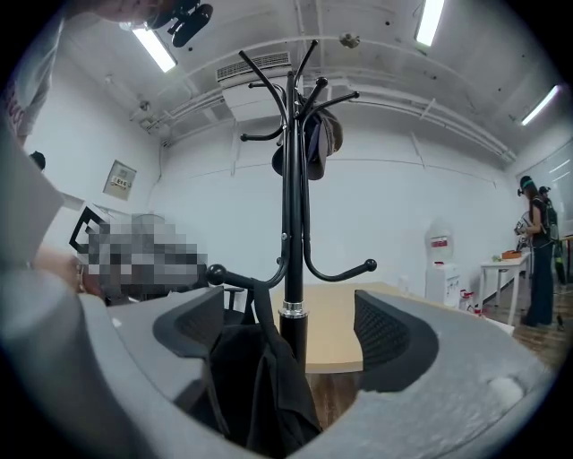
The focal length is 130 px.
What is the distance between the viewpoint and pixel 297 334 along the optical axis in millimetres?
187

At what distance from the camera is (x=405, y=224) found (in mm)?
1177

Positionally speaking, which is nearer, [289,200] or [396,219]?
[289,200]

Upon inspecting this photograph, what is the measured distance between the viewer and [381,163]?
1335 millimetres

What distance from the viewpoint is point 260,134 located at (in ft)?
5.391

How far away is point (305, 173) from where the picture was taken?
252 mm

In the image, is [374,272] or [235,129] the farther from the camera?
[235,129]

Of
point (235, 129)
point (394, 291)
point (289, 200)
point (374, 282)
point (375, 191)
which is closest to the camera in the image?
point (289, 200)

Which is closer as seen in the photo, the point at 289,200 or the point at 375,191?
the point at 289,200

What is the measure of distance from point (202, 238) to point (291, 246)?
1650 millimetres

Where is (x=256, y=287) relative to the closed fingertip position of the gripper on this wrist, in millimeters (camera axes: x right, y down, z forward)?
(-30, 21, 45)

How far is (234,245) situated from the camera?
1428mm

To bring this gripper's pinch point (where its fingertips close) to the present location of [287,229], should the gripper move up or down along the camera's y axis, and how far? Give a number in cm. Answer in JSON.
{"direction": "up", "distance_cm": 4.7}

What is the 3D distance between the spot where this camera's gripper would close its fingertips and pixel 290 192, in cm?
16.9

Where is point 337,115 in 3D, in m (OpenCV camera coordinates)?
(0.702, -1.554, 1.529)

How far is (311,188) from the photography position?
55.55 inches

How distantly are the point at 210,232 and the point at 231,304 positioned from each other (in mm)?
848

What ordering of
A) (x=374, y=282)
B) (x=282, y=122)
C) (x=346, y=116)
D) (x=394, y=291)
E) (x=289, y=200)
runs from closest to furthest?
(x=289, y=200)
(x=282, y=122)
(x=394, y=291)
(x=374, y=282)
(x=346, y=116)

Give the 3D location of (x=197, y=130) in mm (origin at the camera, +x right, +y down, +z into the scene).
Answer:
(-1529, -1615, 1763)

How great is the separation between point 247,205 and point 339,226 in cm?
101.9

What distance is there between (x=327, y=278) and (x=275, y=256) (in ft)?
3.856

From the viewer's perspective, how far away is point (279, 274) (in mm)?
191

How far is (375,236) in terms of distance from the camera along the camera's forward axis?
1.215 m

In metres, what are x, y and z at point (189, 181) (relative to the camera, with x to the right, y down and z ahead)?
(-1.445, -0.646, 1.686)

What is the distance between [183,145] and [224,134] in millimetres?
902

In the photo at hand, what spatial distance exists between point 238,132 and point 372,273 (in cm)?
248.7

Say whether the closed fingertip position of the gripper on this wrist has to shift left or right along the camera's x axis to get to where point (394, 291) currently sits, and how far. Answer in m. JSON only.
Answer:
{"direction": "right", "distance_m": 0.792}
